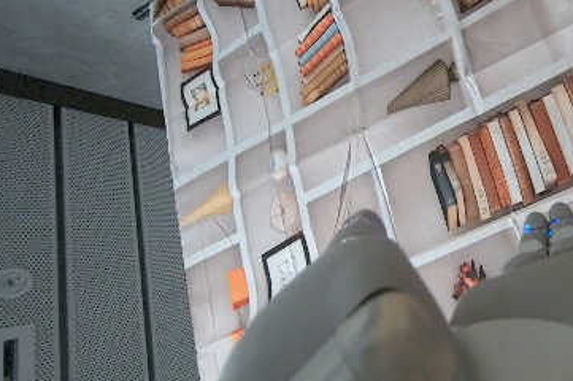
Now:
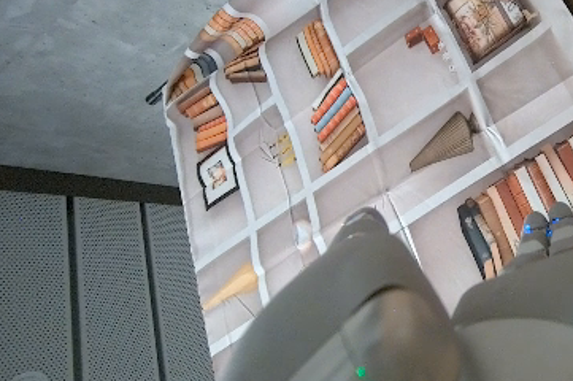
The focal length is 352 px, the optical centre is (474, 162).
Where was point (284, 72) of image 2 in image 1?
[273, 0]
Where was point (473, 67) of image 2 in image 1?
[460, 16]
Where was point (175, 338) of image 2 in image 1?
[158, 256]
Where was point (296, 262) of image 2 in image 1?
[271, 190]
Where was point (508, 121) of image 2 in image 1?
[487, 73]
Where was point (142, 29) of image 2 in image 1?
out of view
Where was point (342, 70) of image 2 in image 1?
[330, 5]
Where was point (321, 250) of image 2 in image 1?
[296, 181]
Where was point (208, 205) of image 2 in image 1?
[190, 126]
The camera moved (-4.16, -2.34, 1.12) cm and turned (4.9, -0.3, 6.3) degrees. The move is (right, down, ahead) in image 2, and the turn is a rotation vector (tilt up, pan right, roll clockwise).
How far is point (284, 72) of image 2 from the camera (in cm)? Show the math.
Same point in image 1: (273, 0)
Lens distortion: small, but non-square pixels can throw off triangulation
Depth by eye ≈ 73.1 cm
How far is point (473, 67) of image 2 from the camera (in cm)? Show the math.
Same point in image 1: (460, 16)
Lens distortion: small, but non-square pixels can throw off triangulation
Depth by eye ≈ 60.7 cm
